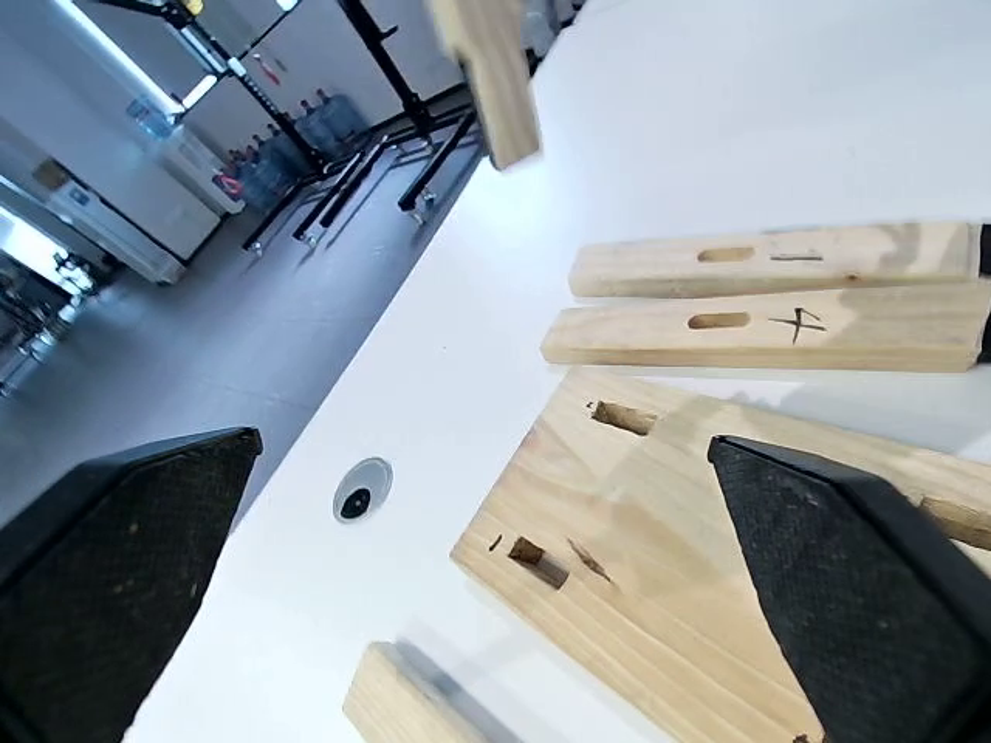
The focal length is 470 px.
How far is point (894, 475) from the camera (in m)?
0.184
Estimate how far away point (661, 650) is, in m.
0.184
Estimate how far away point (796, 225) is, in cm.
29.1
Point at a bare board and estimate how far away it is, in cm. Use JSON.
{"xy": [923, 325], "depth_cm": 20.4}
